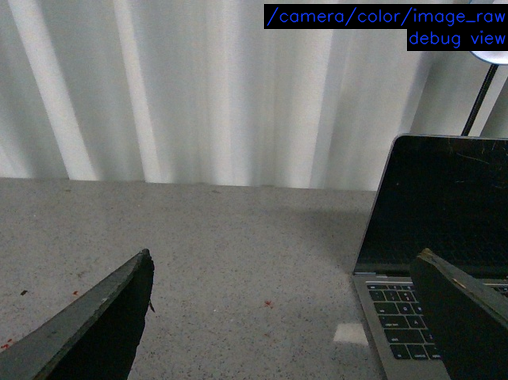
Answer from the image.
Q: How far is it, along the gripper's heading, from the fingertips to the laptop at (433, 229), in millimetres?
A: 236 millimetres
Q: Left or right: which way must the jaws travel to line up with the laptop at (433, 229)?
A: right
